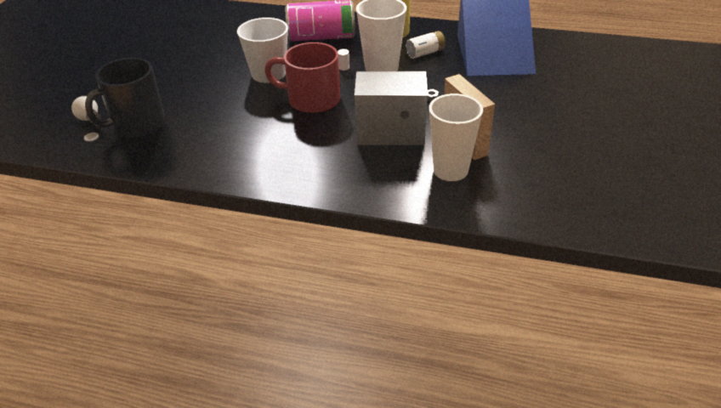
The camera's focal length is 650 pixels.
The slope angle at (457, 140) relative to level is 84 deg.
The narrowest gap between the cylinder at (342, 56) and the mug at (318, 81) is 0.054 meters.
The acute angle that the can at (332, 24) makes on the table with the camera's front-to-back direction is 87 deg.
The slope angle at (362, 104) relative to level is 90 deg.
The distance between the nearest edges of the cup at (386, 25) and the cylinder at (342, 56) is 0.024 meters.
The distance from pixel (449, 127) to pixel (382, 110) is 0.130 meters.
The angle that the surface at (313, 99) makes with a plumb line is 0 deg.
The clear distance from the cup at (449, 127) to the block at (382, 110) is 0.035 meters.
